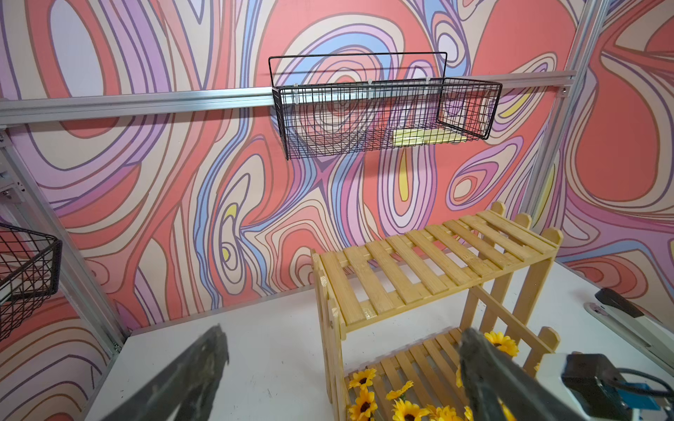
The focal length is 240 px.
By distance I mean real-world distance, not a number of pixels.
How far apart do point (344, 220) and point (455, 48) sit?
0.463 m

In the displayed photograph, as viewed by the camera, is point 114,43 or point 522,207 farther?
point 522,207

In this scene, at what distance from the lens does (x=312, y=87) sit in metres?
0.392

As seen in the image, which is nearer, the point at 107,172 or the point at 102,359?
the point at 107,172

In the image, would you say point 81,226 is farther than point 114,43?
Yes

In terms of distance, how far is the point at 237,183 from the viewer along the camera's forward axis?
0.514 meters

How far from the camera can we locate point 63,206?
43.3 cm

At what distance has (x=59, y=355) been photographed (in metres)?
0.429

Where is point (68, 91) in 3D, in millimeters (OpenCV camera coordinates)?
(-435, -174, 378)

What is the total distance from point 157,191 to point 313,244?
0.360 meters

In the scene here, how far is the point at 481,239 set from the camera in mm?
307

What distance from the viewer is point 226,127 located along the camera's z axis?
0.468 m

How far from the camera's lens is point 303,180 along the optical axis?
0.559 m

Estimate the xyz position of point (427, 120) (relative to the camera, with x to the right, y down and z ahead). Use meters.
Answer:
(0.220, -0.199, 0.582)

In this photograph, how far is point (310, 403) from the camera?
15.90 inches

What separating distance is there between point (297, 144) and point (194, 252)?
333 millimetres

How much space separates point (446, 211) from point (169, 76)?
29.17 inches
